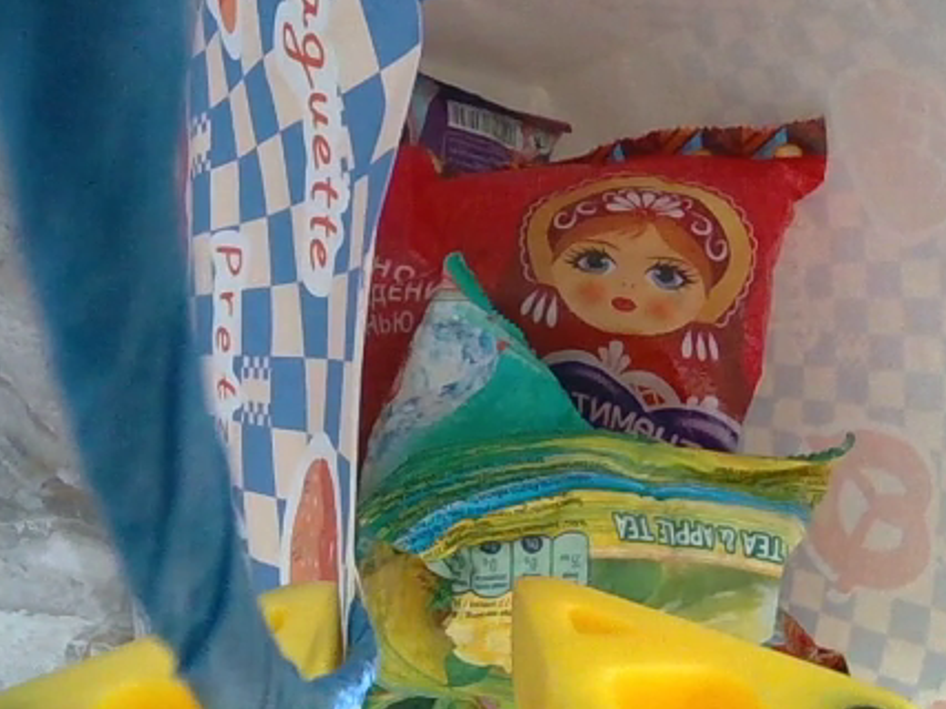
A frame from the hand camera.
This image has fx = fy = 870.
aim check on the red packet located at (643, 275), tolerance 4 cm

no

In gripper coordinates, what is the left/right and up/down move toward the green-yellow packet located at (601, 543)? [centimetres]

right: 3.7 cm and down: 5.1 cm

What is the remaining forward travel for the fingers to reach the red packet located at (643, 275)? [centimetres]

16.4 cm

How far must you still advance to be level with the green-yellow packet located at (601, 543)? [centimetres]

7.1 cm

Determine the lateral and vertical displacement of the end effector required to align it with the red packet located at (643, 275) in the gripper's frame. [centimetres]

right: 6.5 cm and down: 3.2 cm

